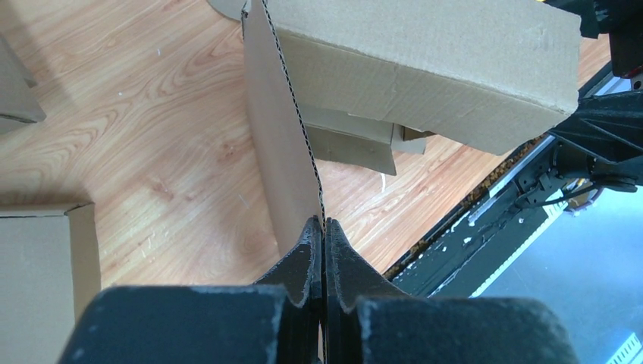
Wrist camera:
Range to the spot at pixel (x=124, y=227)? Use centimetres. Maybe 38.1cm.
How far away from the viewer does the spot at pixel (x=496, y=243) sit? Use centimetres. It's 53.8cm away.
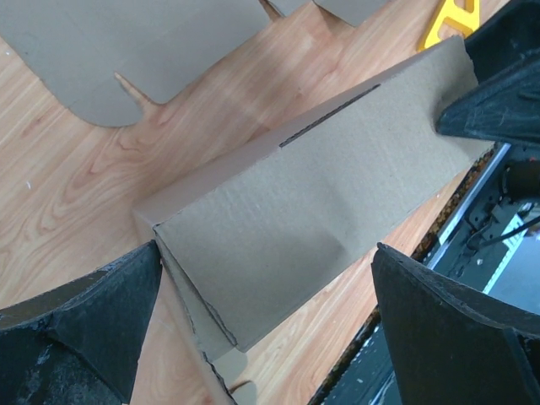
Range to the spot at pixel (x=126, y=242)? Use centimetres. Maybe 38.6cm.
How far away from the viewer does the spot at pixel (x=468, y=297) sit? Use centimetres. It's 9.1cm away.
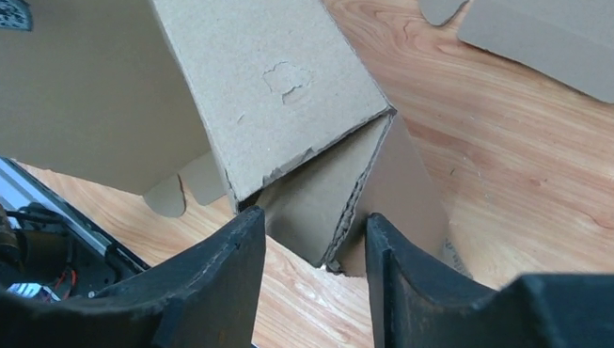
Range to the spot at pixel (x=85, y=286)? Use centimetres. Maybe 50.8cm.
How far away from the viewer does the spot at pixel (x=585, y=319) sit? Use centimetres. It's 3.1cm away.
